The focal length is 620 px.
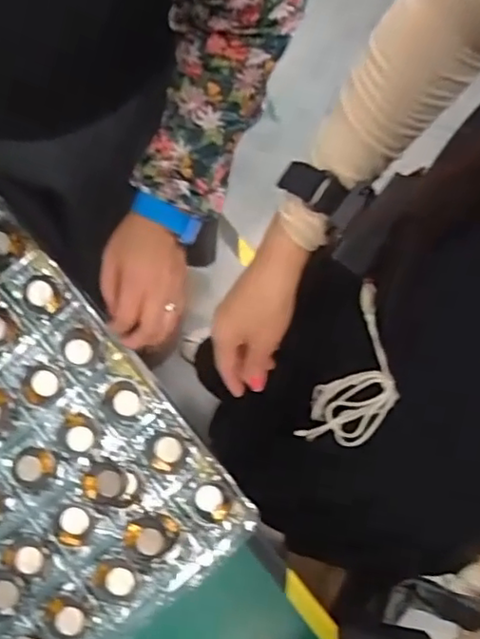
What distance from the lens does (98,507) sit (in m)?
0.587

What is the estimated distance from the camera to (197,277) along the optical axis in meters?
1.445

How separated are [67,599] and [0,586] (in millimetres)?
64

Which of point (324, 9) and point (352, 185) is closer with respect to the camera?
point (352, 185)

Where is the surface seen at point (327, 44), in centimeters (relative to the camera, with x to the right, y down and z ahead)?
(21.9, -70.6, 176.7)

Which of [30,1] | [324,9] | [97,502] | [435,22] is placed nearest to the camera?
[435,22]

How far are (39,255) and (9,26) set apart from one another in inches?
8.39

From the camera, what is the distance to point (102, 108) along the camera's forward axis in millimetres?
592

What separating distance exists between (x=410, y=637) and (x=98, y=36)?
1.807ft

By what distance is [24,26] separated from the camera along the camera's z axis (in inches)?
20.89

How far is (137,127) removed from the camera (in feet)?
2.027

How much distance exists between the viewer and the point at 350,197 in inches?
17.75

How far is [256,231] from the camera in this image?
156.2 cm

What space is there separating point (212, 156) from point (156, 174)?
5.2cm

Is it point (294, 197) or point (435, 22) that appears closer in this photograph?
point (435, 22)

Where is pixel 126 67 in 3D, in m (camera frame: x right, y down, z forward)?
(-0.101, -0.217, 0.571)

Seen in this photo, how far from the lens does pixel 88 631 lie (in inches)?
21.49

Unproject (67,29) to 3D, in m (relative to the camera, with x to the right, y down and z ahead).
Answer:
(-0.144, -0.237, 0.541)

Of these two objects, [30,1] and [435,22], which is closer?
[435,22]

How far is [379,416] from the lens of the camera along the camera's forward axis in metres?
0.472

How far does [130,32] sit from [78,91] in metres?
0.070

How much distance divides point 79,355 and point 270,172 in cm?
100.5

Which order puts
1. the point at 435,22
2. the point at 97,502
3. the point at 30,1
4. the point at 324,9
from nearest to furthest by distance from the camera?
the point at 435,22
the point at 30,1
the point at 97,502
the point at 324,9
